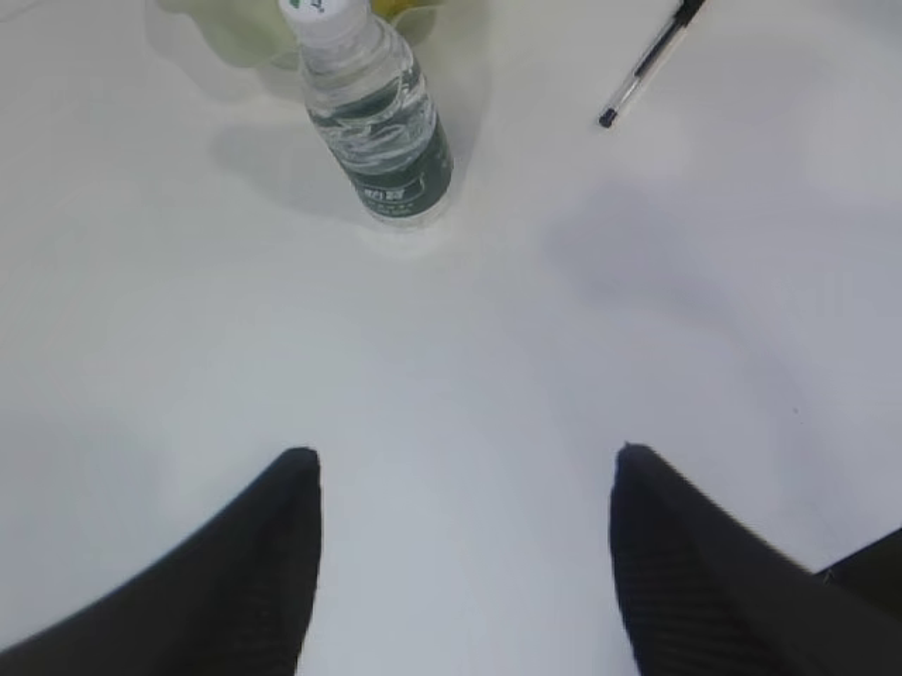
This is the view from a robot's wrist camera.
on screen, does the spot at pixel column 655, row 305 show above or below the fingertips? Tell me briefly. The spot at pixel column 655, row 305 appears above the fingertips in the picture.
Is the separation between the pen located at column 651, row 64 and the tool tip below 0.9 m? yes
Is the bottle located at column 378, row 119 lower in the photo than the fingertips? No.
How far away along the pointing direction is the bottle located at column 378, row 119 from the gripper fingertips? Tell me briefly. 0.223 m ahead.
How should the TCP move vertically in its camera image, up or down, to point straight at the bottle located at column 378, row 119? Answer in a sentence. The gripper should go up.
